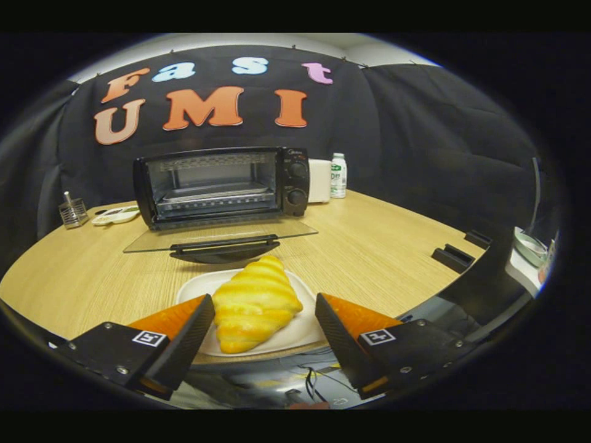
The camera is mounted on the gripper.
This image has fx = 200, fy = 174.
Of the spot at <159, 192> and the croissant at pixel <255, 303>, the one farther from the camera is the spot at <159, 192>.
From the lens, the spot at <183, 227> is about 15 inches away.
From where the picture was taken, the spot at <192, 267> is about 10 inches away.
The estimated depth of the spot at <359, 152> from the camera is 41 inches.
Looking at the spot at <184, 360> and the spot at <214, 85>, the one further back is the spot at <214, 85>.
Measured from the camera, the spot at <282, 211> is 17 inches away.
